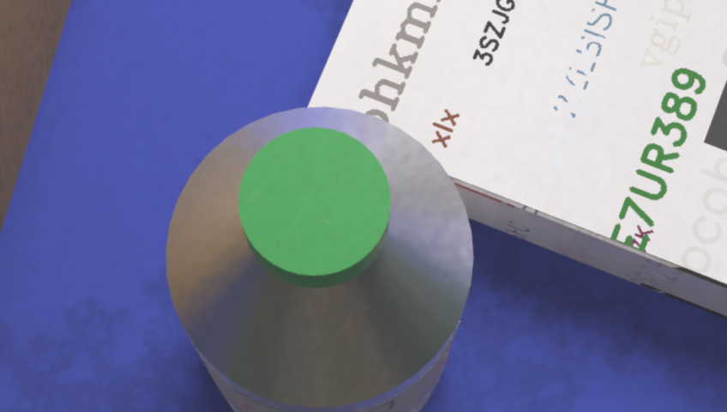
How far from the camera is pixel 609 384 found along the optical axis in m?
0.480

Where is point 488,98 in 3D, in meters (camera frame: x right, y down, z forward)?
(0.035, -0.030, 0.466)

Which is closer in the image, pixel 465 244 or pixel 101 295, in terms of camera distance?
pixel 465 244

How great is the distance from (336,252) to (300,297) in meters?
0.023

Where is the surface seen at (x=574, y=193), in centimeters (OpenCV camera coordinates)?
(5.8, -0.3, 45.9)

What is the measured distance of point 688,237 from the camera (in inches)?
17.98

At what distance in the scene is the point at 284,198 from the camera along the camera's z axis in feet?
1.072

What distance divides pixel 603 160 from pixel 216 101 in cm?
11.9

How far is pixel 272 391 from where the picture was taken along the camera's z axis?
364mm

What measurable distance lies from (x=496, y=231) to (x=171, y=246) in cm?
14.4

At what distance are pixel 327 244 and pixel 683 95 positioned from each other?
0.176m

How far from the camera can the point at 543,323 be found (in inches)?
19.06

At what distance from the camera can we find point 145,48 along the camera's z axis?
504mm

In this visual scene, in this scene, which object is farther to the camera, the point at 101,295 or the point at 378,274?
the point at 101,295

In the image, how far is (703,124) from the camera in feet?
1.524

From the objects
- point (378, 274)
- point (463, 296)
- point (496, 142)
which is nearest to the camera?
point (378, 274)

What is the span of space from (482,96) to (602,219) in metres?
0.048

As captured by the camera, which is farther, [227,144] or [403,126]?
[403,126]

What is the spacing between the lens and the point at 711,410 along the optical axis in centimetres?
47.8

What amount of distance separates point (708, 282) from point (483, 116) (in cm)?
7.7

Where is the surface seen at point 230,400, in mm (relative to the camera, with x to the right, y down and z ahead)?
(-35, 51, 435)

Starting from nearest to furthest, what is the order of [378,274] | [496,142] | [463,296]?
1. [378,274]
2. [463,296]
3. [496,142]

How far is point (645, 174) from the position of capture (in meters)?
0.461
